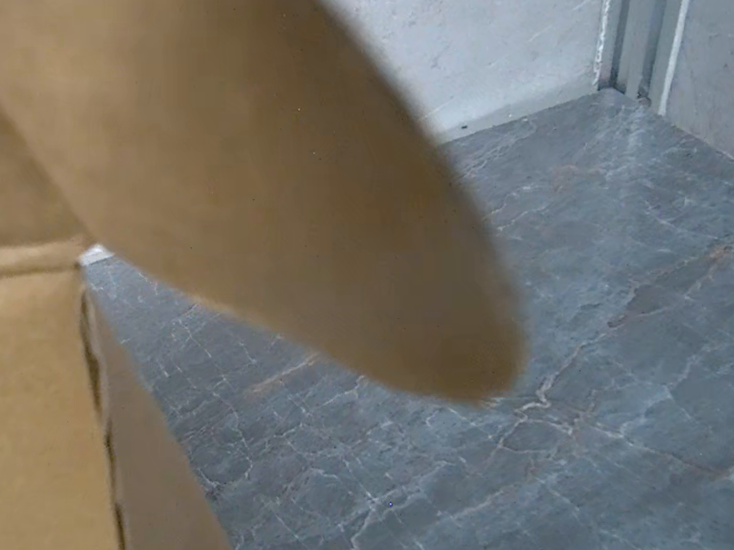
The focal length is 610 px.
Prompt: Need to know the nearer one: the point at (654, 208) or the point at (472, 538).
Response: The point at (472, 538).

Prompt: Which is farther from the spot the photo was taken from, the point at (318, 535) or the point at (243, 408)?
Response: The point at (243, 408).

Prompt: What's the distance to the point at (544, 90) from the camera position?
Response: 20.9 in.

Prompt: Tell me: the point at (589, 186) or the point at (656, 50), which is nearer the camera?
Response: The point at (589, 186).

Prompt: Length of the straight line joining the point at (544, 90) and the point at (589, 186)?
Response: 5.4 in.

